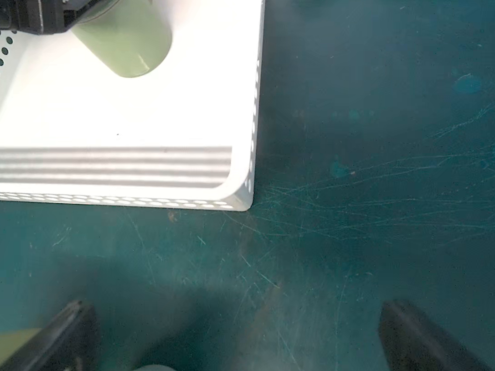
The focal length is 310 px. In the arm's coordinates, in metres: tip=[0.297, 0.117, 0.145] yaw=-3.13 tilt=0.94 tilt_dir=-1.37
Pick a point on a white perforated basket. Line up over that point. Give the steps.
White perforated basket: pixel (45, 128)
Where the gripper would land: (290, 318)
Offset right in the image ≈ -0.251 m
Offset up in the image ≈ 0.171 m
Image right, in the arm's axes = (cos(yaw), sin(yaw)) = (cos(-3.13), sin(-3.13)) = (-1.000, -0.012)
Image up, in the arm's axes = (-sin(yaw), cos(yaw)) = (0.012, -1.000)
Move = offset right × image right + offset up × image up = -0.251 × (-1.000, -0.012) + 0.171 × (0.012, -1.000) = (0.253, -0.168) m
Target = tip + move = (0.297, 0.117) + (0.253, -0.168) = (0.550, -0.051) m
Distance to move = √(0.253² + (-0.168)²) = 0.304 m
Lined up before the move (within 0.02 m)? 0.304 ≥ 0.02, so no
